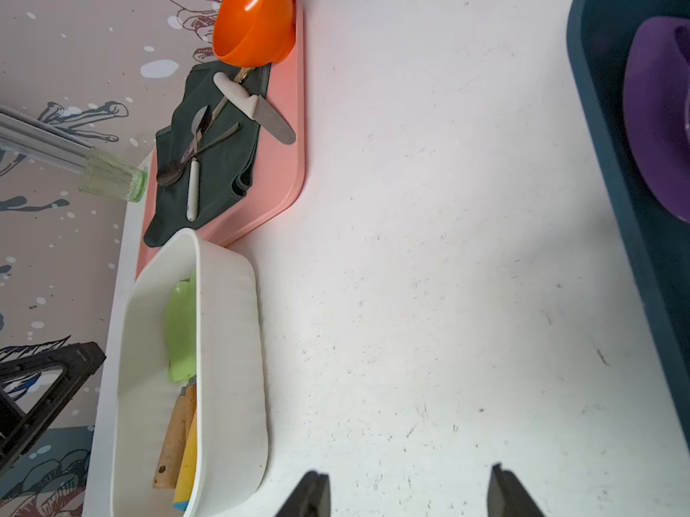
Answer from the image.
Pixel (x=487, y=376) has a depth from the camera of 19.8 cm.
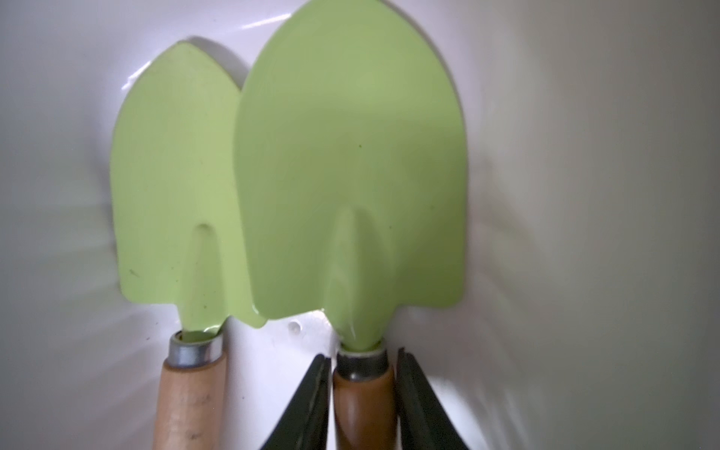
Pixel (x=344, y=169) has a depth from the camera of 8.0 cm.
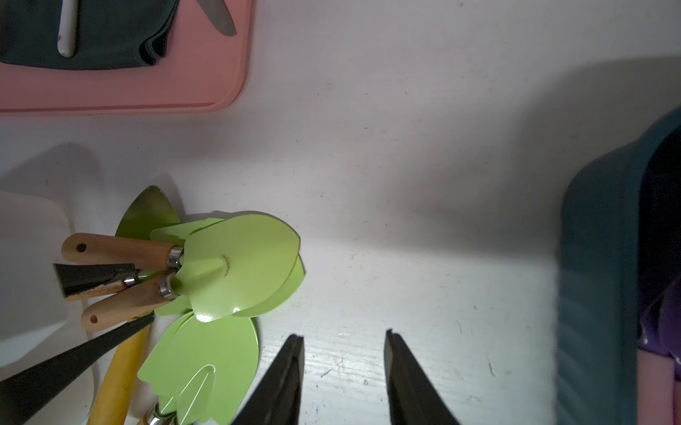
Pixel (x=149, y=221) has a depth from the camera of 21.5 cm.
